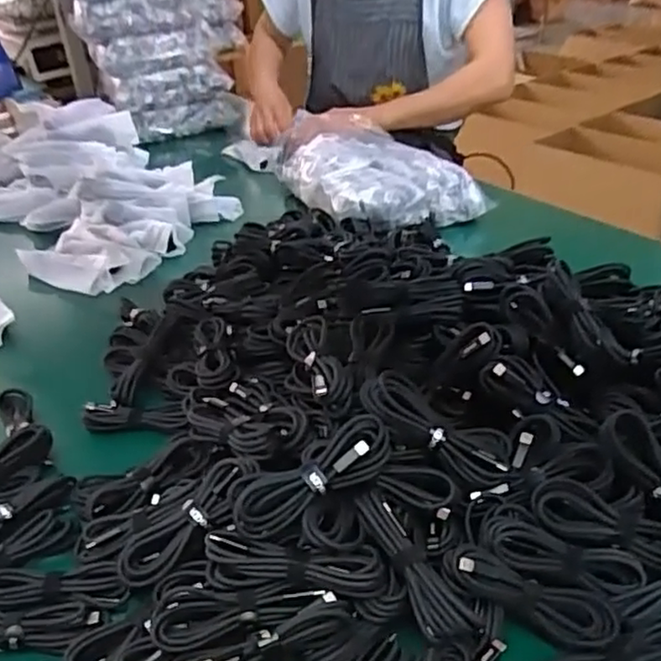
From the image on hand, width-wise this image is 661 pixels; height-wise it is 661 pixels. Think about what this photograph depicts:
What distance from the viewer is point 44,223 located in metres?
1.019

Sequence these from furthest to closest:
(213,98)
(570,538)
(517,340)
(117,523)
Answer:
(213,98), (517,340), (117,523), (570,538)

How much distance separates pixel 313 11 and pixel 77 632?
1235 millimetres

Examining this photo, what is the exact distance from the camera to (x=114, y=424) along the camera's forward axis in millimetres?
594

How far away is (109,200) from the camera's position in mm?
998

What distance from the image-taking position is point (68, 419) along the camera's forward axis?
45.61 inches

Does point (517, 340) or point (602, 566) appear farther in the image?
point (517, 340)

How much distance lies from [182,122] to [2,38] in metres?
0.474

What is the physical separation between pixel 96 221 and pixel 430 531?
73.8 centimetres

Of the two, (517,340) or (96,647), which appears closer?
(96,647)

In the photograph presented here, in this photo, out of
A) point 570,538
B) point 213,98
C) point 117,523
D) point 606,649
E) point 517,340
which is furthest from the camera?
point 213,98

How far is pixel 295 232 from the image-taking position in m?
0.796

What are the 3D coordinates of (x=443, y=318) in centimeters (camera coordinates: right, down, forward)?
(9.7, -0.2, 58.2)

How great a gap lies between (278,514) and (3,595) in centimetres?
20.4

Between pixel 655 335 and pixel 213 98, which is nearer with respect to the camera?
pixel 655 335

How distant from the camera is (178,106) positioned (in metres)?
1.348

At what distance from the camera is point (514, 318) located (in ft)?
1.911

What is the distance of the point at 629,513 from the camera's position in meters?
0.417

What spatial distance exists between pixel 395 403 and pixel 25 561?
294 mm

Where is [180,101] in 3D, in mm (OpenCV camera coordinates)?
(-285, -401, 1347)

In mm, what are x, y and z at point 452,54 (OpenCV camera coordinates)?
(205, -440, 1250)

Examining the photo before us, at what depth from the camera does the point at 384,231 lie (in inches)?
35.82

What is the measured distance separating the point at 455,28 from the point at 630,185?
1.086m
